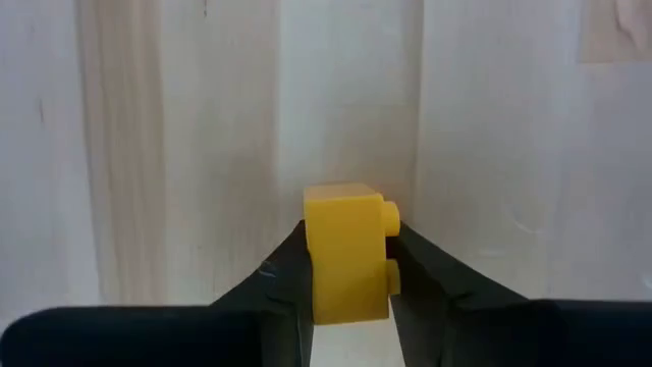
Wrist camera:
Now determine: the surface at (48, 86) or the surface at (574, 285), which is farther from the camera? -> The surface at (48, 86).
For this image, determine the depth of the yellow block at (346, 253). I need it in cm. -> About 8.3cm.
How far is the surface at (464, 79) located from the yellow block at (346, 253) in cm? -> About 6.2cm.
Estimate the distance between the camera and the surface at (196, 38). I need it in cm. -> About 10.9cm.
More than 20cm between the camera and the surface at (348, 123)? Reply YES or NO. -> NO.
